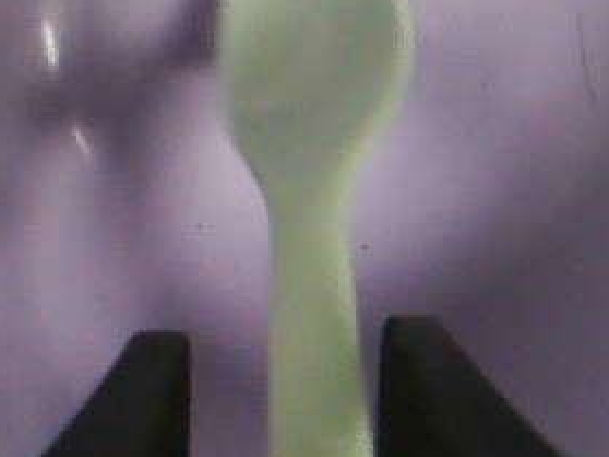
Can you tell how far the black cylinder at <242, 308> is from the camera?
can't see any black cylinder
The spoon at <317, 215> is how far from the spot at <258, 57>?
about 2.9 centimetres
